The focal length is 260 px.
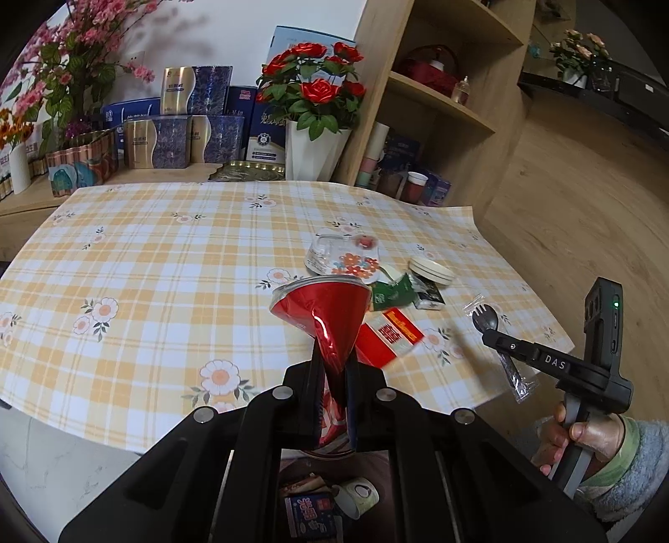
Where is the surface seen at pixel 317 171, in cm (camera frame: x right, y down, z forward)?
(-4.0, -28.0, 63.7)

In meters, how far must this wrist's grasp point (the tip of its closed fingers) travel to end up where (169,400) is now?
0.172

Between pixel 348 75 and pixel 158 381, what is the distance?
2.648ft

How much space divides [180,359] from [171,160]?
27.02 inches

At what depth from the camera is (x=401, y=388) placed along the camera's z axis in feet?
0.845

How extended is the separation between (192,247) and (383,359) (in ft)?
1.003

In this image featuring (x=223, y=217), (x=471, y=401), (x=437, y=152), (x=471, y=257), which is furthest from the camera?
(x=437, y=152)

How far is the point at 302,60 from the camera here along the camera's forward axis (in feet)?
1.372

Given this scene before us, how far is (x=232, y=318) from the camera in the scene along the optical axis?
0.893 ft

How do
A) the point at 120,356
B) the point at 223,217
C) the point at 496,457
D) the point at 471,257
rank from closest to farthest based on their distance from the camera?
the point at 496,457, the point at 120,356, the point at 223,217, the point at 471,257

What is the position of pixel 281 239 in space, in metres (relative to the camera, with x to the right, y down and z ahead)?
(-0.084, -0.062, 0.416)

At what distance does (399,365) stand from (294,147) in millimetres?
562

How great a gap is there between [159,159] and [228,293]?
0.633 metres

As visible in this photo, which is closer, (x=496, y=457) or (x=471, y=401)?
(x=496, y=457)

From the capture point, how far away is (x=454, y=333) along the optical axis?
1.138 feet

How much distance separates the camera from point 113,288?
242 millimetres

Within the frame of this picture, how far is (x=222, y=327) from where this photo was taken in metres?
0.258

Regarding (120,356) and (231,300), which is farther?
(231,300)

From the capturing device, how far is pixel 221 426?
0.214 feet

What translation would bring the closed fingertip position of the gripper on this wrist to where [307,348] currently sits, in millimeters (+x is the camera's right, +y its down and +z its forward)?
(-27, 42, 139)

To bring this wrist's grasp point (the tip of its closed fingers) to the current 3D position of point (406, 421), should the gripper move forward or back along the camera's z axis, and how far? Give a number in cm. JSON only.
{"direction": "back", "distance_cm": 6.7}

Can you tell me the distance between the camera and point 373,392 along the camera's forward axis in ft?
0.269

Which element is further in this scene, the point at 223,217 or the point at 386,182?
the point at 386,182

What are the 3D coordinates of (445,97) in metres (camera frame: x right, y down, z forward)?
(0.299, -0.481, 0.512)

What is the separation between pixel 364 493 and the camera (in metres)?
0.334

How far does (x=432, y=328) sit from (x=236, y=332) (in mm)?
261

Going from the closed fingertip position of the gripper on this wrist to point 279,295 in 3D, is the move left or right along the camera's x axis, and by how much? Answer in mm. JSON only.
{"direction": "left", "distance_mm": 26}
